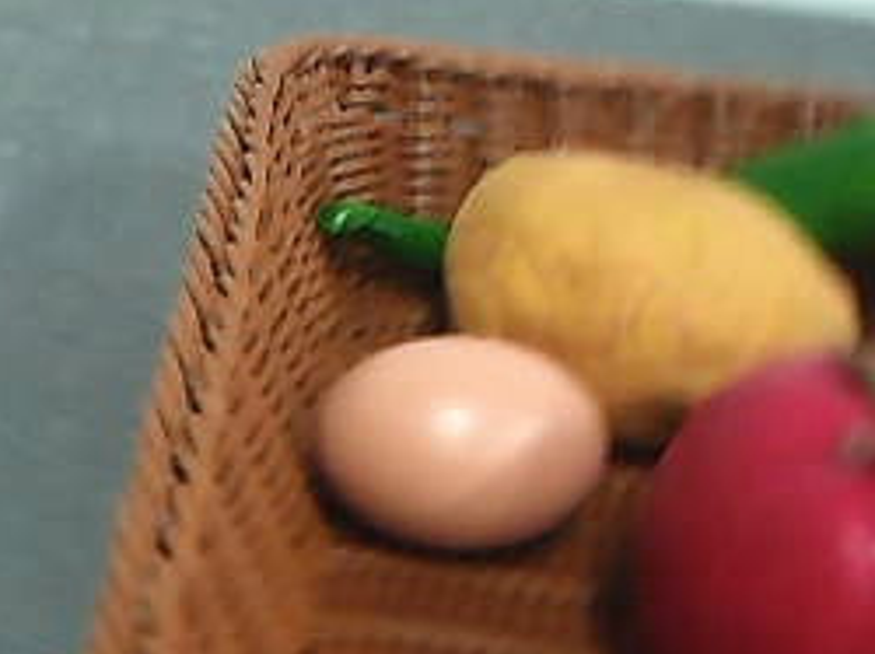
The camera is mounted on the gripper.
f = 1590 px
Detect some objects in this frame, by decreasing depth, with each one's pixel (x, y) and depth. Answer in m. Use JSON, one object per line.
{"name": "yellow potato", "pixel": [656, 285], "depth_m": 0.336}
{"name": "brown egg", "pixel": [463, 442], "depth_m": 0.308}

